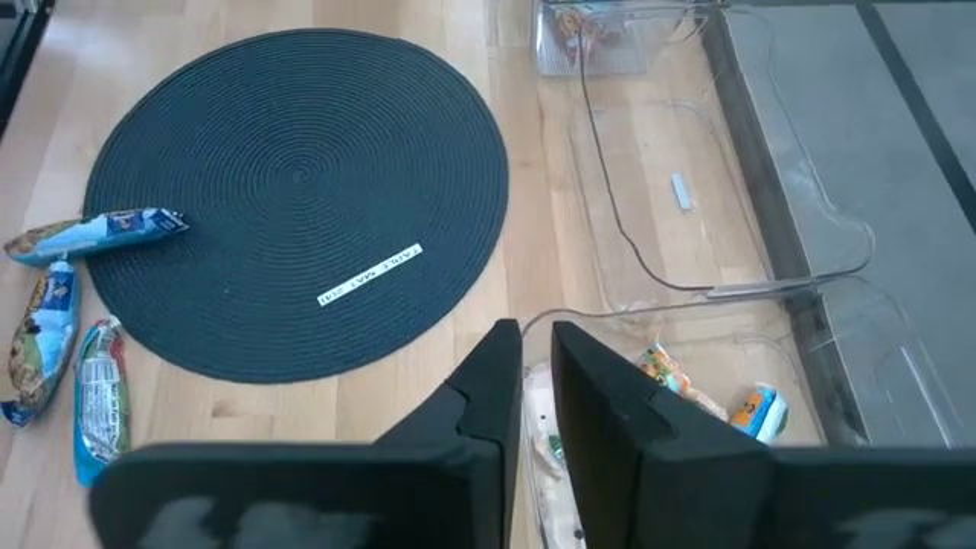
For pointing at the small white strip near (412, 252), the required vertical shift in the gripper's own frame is down.
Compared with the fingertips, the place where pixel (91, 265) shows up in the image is higher.
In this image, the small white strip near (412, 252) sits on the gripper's left.
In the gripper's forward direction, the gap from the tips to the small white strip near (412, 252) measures 0.317 meters.
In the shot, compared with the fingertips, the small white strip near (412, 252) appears higher.
